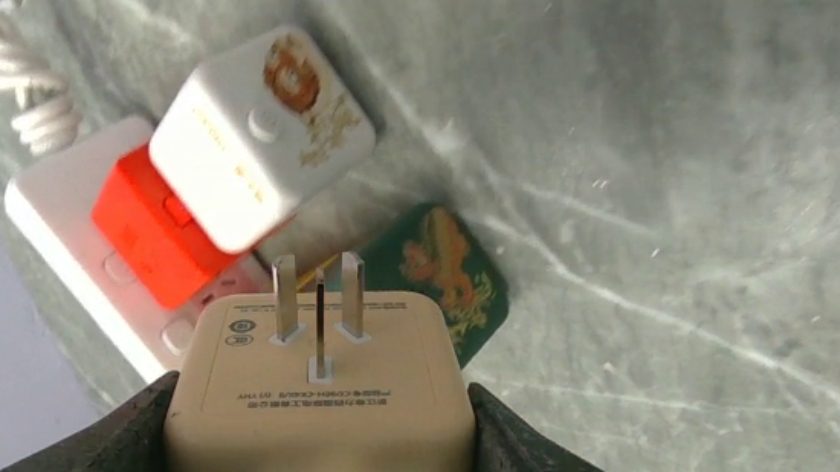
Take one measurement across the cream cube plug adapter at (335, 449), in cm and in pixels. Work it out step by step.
Actual size: about 5.3 cm
Edge pixels: (167, 449), (472, 449)
Apparent size = 472 - 167 = 305 px
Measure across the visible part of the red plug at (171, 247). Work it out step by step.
Actual size: about 5.9 cm
Edge pixels: (110, 173), (204, 288)
Apparent size = sqrt((204 - 110)^2 + (288 - 173)^2) = 149 px
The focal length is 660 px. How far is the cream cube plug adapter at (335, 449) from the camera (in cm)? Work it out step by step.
Distance = focal length * actual size / apparent size = 660 * 5.3 / 305 = 11.5 cm
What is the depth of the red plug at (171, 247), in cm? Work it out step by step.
Distance = focal length * actual size / apparent size = 660 * 5.9 / 149 = 26.1 cm
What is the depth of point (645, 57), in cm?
18.9
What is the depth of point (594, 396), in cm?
27.0
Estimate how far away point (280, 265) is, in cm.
12.9
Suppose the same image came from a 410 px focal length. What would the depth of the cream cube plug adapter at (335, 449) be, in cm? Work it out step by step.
Distance = focal length * actual size / apparent size = 410 * 5.3 / 305 = 7.1 cm
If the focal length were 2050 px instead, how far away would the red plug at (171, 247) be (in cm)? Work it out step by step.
Distance = focal length * actual size / apparent size = 2050 * 5.9 / 149 = 81.2 cm
